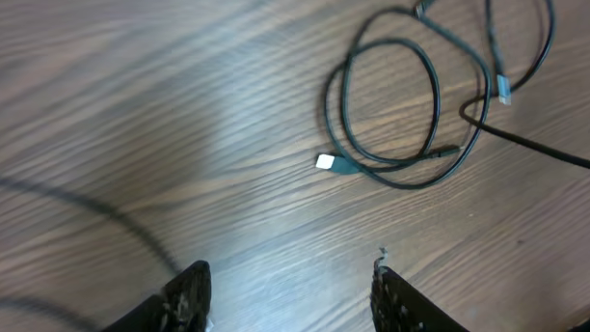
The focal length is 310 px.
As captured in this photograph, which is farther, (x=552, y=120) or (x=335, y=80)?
(x=552, y=120)

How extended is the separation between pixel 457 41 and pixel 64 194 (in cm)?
36.4

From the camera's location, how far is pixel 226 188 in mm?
262

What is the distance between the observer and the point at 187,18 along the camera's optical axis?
0.236 metres

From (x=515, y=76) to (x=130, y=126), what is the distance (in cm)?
37.6

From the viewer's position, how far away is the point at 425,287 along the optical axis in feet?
1.103

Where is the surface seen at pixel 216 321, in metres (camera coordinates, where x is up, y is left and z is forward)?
(-0.138, 0.070, 0.276)

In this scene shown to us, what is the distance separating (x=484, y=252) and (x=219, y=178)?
0.307 m

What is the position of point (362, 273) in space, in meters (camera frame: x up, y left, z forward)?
(-0.107, -0.068, 0.311)

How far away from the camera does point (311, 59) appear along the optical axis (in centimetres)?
26.7

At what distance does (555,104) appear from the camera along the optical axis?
0.352m

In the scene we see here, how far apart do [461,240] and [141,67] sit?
1.157 feet

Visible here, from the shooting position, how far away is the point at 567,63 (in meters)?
0.347

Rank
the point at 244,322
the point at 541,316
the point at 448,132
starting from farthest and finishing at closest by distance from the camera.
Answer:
the point at 541,316, the point at 448,132, the point at 244,322

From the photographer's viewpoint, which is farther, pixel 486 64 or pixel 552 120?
pixel 552 120

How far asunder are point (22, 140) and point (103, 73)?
7.2cm

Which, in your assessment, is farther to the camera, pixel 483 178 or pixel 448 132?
pixel 483 178

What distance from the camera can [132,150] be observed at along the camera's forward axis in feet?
0.781

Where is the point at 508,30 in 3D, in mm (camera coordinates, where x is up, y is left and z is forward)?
(139, -219, 319)

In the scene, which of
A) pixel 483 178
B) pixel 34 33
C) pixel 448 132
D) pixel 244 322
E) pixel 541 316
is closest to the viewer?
pixel 34 33

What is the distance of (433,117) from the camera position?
30.8 centimetres

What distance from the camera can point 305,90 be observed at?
269 mm

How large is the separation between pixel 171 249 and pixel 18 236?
105 mm
